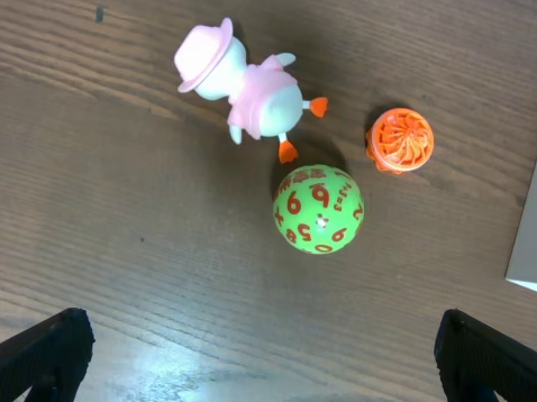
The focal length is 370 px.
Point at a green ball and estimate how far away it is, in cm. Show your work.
Position in the image: (318, 206)
Edge pixels: (273, 209), (363, 209)
Apparent size = 363 - 273 = 90 px
Actual size ≈ 6.3 cm
Depth = focal length · actual size / apparent size = 370 · 6.3 / 90 = 25.9 cm
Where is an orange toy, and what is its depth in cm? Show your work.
Position in the image: (401, 139)
Edge pixels: (367, 140), (433, 140)
Apparent size = 433 - 367 = 66 px
Actual size ≈ 5.3 cm
Depth = focal length · actual size / apparent size = 370 · 5.3 / 66 = 29.7 cm
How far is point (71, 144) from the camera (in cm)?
30.0
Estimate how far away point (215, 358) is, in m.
0.288
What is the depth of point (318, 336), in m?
0.296
